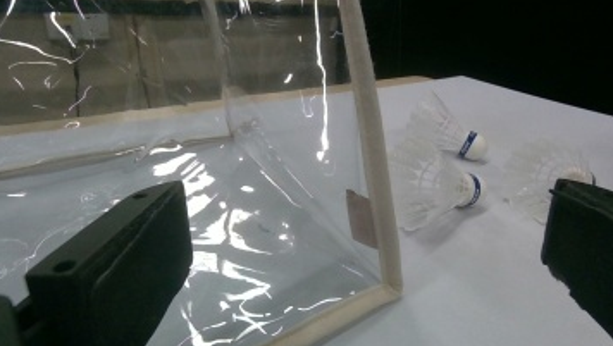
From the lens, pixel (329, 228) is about 25.4 cm away.
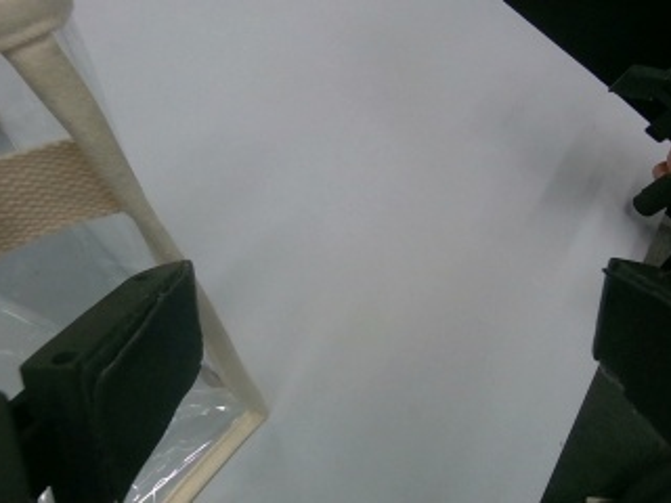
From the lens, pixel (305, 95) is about 37.2 cm away.
